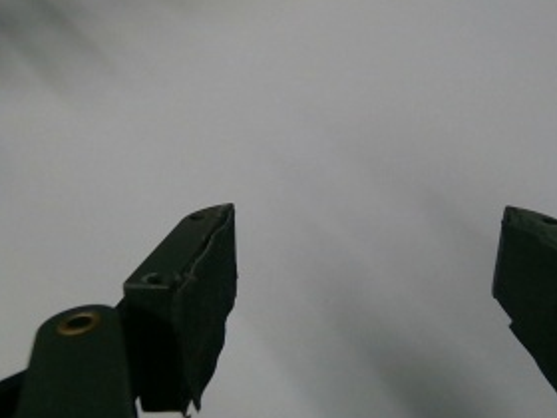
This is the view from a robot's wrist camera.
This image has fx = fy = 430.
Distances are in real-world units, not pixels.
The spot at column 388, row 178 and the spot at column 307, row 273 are 5.7 centimeters apart.
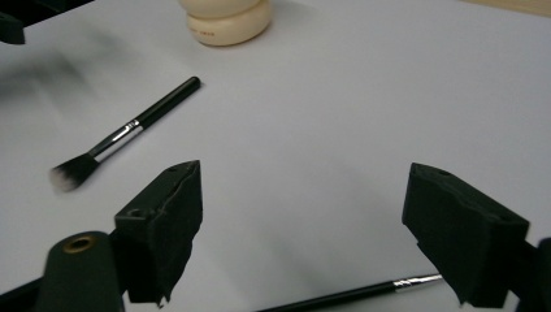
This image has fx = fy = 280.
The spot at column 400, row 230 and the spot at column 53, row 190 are 26.4 centimeters apart.
